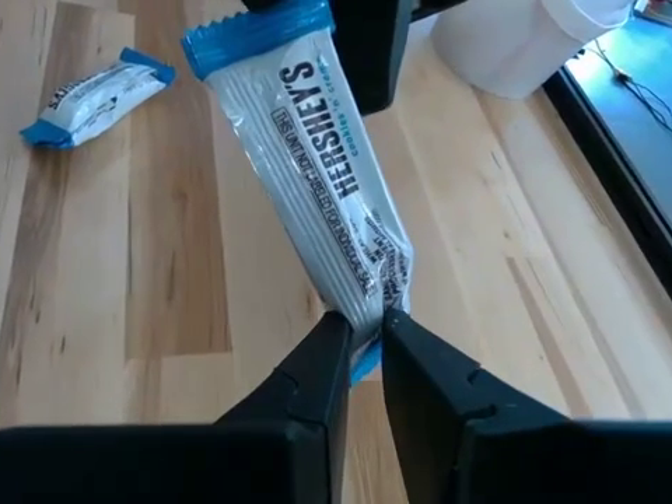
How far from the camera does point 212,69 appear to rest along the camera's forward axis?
0.094m

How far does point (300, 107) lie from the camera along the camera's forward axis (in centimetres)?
9.6

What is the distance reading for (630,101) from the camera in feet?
8.714

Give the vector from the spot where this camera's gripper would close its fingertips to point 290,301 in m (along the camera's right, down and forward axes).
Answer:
(-0.031, 0.006, 0.113)

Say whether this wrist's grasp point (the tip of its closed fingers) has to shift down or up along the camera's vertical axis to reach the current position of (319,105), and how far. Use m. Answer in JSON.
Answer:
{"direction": "up", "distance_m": 0.050}

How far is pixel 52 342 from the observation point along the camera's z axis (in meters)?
0.175

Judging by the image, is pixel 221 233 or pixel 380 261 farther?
pixel 221 233

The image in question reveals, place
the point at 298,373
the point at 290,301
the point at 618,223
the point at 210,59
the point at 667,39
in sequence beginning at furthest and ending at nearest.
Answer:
the point at 667,39 > the point at 618,223 > the point at 290,301 > the point at 210,59 > the point at 298,373

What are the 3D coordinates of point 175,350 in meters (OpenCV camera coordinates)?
(-0.068, 0.042, 0.190)

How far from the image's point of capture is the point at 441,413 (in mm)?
66

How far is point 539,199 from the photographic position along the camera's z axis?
1.125ft

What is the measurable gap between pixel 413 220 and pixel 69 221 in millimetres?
187

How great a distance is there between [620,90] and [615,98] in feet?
0.463

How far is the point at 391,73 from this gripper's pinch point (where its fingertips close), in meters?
0.068

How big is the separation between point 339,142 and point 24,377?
15.2 centimetres

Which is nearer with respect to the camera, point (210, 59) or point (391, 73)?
point (210, 59)

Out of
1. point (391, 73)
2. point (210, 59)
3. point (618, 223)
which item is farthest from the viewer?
point (618, 223)

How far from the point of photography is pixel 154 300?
198mm

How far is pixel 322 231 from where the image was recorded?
98mm

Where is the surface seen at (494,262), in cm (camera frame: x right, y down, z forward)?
(10.0, 0.7, 28.9)

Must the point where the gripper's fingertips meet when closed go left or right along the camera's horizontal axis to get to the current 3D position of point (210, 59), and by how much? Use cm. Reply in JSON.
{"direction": "left", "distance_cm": 3.4}

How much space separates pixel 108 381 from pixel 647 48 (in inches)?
159.89

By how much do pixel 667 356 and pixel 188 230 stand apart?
0.310 metres

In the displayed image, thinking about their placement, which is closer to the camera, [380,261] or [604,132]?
[380,261]

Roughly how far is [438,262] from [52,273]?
0.653ft

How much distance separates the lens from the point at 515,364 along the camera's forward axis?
0.252 meters

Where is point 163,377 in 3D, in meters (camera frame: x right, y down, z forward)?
(-0.070, 0.051, 0.183)
